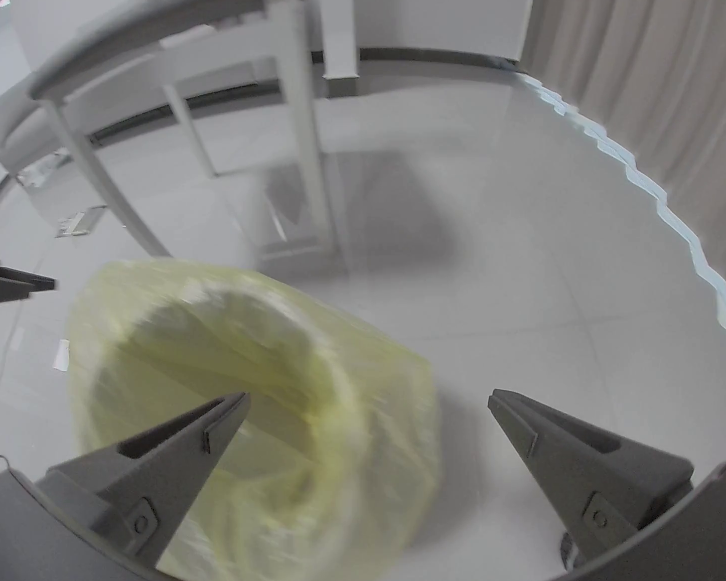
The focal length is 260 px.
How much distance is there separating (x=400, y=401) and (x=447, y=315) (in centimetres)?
29.6

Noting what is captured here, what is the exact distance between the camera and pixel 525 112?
0.902 metres

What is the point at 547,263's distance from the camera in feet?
1.571

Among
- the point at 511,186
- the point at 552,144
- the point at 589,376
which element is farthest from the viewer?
the point at 552,144

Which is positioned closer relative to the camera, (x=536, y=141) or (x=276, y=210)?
(x=276, y=210)

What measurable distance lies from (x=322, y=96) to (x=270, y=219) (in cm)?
80.4

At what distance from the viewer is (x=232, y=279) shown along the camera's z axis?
195 mm

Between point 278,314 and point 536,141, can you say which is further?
point 536,141

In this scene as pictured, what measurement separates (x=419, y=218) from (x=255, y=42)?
44.4 cm

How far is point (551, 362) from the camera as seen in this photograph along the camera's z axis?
1.238ft

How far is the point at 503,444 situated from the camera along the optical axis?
0.325 metres

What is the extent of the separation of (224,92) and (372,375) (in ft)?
5.087

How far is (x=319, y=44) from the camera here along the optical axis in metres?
1.183

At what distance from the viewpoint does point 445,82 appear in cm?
107.2

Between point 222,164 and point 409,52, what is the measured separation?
1430 millimetres

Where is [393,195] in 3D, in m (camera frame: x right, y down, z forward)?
(0.072, -0.224, 0.591)

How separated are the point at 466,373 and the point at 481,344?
0.057 m

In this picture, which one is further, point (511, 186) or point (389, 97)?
point (389, 97)

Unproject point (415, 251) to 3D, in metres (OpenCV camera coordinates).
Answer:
(0.103, -0.076, 0.505)

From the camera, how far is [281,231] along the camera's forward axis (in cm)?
54.6

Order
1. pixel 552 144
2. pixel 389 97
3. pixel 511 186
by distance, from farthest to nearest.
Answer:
pixel 389 97, pixel 552 144, pixel 511 186

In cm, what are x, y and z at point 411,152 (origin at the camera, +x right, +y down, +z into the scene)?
(14.1, -40.2, 69.2)

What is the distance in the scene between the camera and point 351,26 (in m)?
0.692
